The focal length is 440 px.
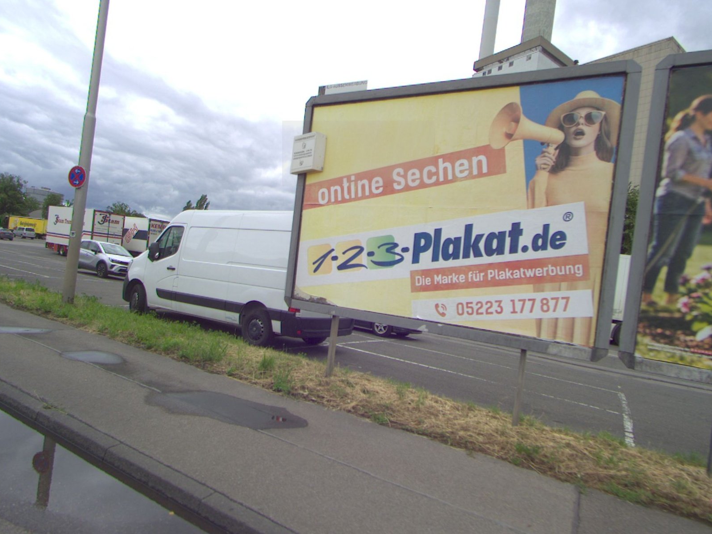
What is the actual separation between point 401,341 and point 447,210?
766cm

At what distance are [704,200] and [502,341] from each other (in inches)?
82.3

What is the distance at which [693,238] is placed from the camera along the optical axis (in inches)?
156

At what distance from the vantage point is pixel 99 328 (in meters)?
6.84

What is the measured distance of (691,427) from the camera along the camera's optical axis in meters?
6.82

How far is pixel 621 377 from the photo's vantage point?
12775 millimetres

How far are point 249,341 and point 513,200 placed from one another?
5.04 metres

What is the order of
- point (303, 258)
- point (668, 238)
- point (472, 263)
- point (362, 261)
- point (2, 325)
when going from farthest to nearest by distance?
point (2, 325) > point (303, 258) > point (362, 261) > point (472, 263) > point (668, 238)

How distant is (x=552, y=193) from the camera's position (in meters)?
4.55

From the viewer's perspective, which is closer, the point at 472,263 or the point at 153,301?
the point at 472,263

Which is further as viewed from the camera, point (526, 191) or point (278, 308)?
point (278, 308)

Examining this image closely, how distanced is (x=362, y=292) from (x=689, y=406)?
7.60 metres

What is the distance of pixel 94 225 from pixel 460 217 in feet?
119

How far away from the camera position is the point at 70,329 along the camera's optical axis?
6763 mm

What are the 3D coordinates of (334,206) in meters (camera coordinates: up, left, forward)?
(0.76, 0.29, 5.76)

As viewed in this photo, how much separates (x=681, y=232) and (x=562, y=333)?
1.31m

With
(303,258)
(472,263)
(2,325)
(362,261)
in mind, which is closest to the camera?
(472,263)

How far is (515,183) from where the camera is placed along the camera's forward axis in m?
4.71

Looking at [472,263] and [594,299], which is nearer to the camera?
[594,299]

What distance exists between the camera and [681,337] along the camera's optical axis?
394 centimetres

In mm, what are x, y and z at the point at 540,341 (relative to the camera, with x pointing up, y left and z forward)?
(-716, -1826, 4413)

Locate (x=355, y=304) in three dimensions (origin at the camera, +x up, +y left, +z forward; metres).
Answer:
(-0.45, 0.01, 5.50)

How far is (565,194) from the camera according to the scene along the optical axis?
4507 mm
